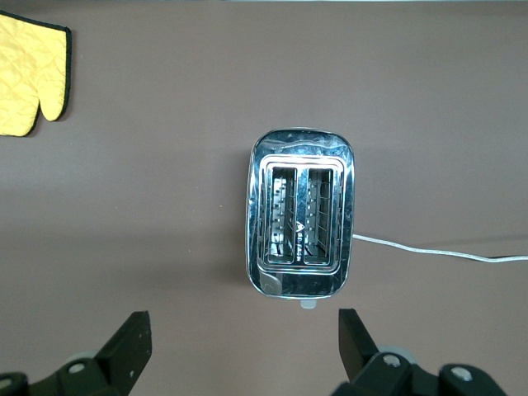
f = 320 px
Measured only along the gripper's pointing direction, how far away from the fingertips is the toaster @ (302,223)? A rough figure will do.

approximately 30cm

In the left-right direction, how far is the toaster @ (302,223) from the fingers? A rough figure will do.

7cm right

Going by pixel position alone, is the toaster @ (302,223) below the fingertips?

no

